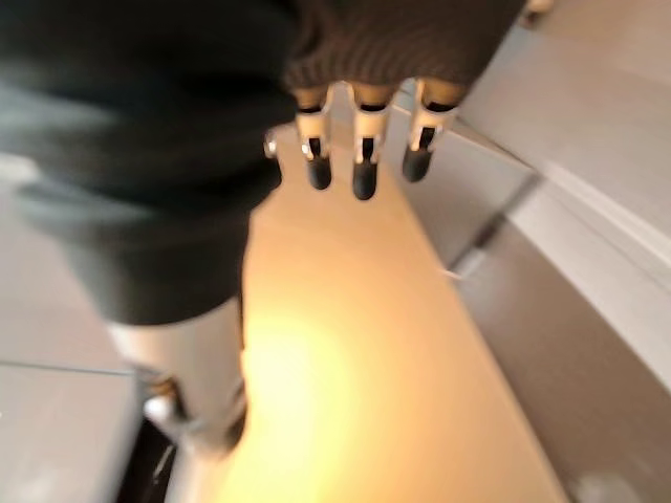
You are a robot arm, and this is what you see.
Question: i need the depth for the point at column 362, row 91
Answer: 136 mm

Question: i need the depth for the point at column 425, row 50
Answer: 85 mm

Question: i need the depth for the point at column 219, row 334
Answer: 94 mm

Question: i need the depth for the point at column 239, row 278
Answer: 81 mm

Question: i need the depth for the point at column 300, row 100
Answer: 117 mm

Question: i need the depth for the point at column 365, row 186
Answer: 199 mm

